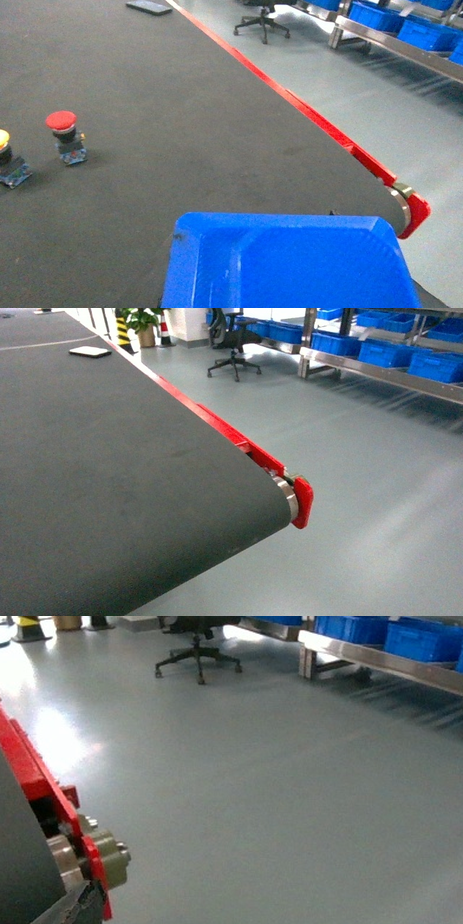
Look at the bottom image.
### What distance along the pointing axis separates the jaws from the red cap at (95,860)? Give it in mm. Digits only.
290

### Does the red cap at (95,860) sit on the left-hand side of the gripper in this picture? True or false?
true

